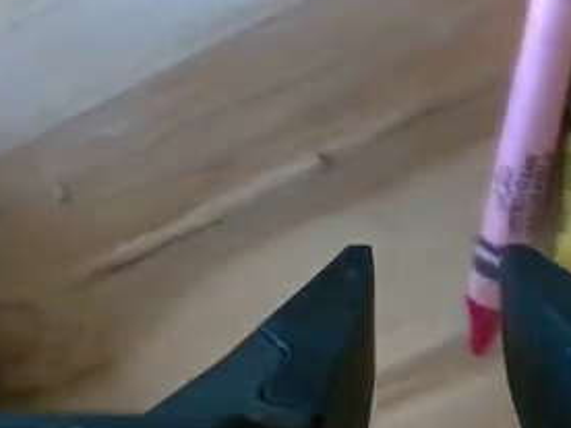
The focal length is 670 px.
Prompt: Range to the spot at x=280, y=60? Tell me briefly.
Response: Approximately 109 mm.

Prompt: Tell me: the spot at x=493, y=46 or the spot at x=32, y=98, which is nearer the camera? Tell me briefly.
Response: That would be the spot at x=493, y=46.

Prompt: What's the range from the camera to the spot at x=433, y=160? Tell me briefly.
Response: It's about 111 mm away.

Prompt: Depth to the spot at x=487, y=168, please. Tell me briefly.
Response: Roughly 109 mm.

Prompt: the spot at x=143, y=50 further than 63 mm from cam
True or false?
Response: True

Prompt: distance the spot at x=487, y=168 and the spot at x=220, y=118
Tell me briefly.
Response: Around 46 mm, point to point.

